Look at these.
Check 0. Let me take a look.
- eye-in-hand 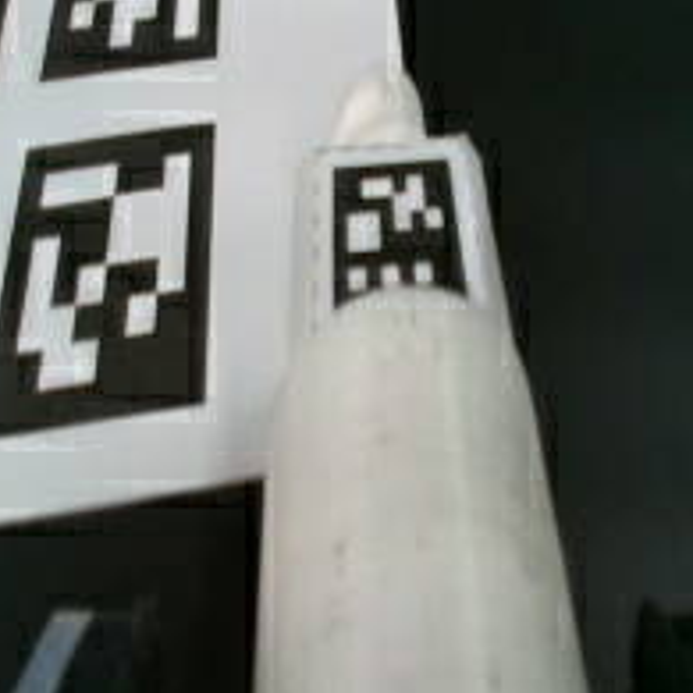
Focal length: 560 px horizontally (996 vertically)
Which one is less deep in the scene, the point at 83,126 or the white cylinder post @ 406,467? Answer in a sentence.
Out of the point at 83,126 and the white cylinder post @ 406,467, closest to the camera is the white cylinder post @ 406,467.
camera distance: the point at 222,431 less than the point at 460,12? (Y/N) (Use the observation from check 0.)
Y
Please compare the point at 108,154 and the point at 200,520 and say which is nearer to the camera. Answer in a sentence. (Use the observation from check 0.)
Of the point at 108,154 and the point at 200,520, the shallower in depth is the point at 200,520.
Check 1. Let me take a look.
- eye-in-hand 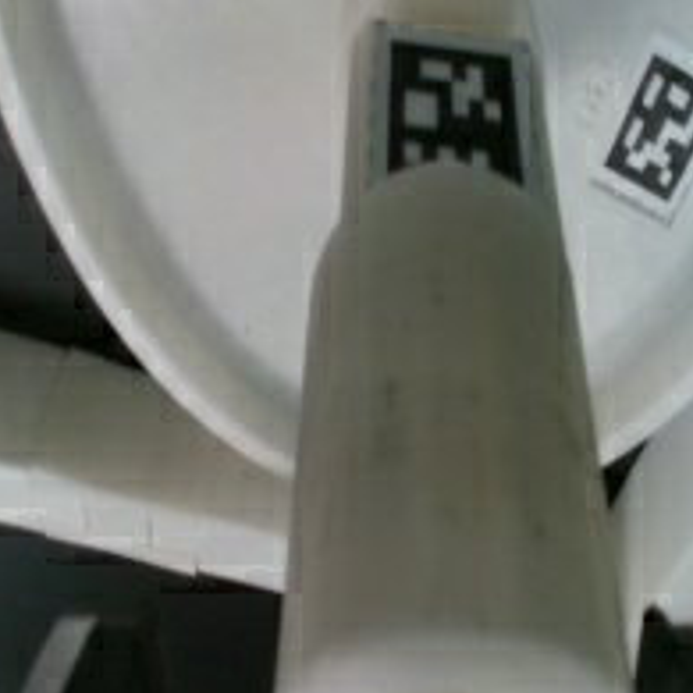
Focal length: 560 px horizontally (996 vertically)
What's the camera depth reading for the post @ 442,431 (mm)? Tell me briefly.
The depth of the post @ 442,431 is 62mm.
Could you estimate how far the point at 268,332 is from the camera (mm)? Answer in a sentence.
Looking through the camera, the point at 268,332 is about 180mm away.
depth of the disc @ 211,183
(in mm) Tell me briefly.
Along the camera's viewing axis, the disc @ 211,183 is 156mm out.
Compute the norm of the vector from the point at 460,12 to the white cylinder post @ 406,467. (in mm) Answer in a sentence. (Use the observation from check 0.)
The white cylinder post @ 406,467 lies at a distance from the point at 460,12 of about 114mm.
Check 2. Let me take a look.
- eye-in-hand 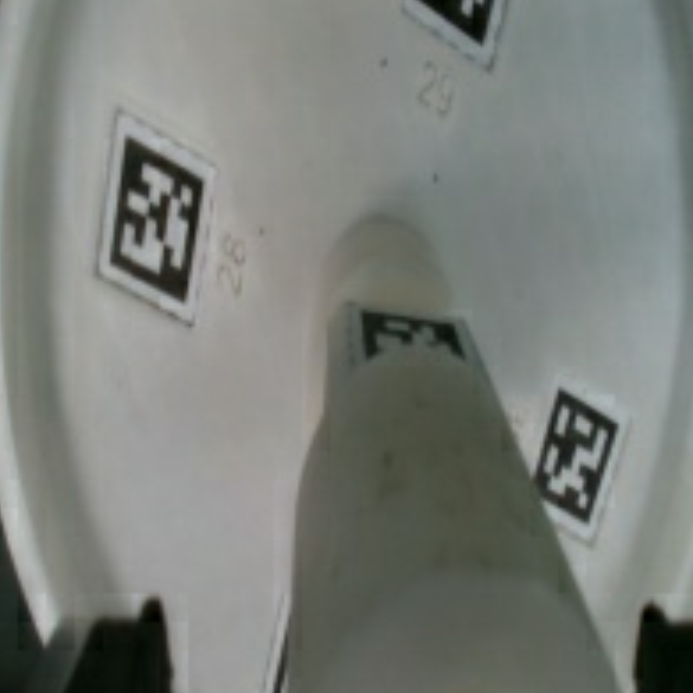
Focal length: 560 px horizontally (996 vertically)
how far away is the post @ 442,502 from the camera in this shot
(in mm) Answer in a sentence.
Relative to the camera, the post @ 442,502 sits at a depth of 68mm.
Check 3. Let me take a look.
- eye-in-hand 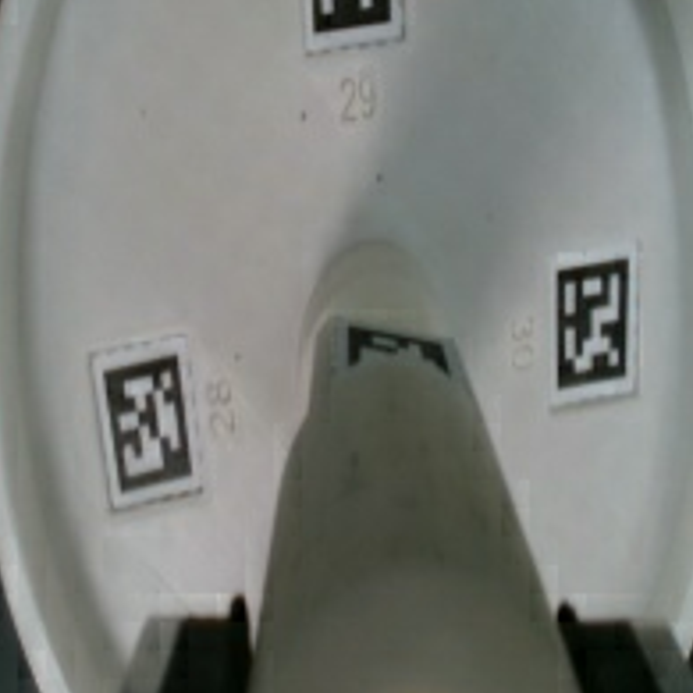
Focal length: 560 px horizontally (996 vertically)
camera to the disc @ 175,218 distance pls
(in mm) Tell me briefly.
Measured from the camera, the disc @ 175,218 is 148mm away.
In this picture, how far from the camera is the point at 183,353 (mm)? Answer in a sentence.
In this image, the depth of the point at 183,353 is roughly 153mm.
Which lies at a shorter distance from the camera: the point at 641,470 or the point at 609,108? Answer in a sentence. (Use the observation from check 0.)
When the point at 641,470 and the point at 609,108 are compared by distance to the camera, the closer is the point at 641,470.
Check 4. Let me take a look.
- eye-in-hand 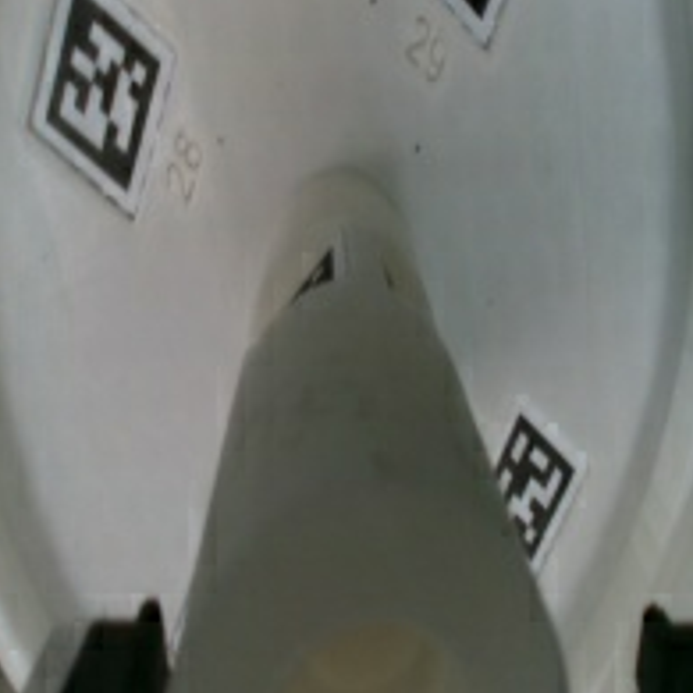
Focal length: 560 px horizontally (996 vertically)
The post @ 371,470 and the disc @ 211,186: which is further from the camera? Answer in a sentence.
Looking at the post @ 371,470 and the disc @ 211,186, the one further back is the disc.
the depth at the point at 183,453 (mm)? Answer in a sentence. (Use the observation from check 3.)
The range from the camera to the point at 183,453 is 157mm.
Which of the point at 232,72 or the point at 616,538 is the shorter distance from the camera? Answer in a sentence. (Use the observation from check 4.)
Of the point at 232,72 and the point at 616,538, the camera is closer to the point at 232,72.
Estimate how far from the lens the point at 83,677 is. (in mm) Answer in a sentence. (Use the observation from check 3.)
The z-distance from the camera to the point at 83,677 is 163mm.
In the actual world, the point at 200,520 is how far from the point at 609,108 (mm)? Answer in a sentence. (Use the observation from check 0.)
Going straight from the point at 200,520 to the point at 609,108 covers 113mm.
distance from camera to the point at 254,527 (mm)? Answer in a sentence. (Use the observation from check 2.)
The range from the camera to the point at 254,527 is 165mm.
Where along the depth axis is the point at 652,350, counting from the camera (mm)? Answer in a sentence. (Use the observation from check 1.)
The range from the camera to the point at 652,350 is 166mm.
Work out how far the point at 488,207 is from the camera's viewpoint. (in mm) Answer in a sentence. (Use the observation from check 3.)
The estimated depth of the point at 488,207 from the camera is 150mm.
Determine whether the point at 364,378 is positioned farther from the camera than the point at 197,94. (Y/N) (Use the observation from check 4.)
N
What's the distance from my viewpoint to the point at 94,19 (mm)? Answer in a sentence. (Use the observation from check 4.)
The point at 94,19 has a depth from the camera of 129mm.
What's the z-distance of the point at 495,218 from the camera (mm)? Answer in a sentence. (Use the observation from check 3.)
The z-distance from the camera to the point at 495,218 is 151mm.
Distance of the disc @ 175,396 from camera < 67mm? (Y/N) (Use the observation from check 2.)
N
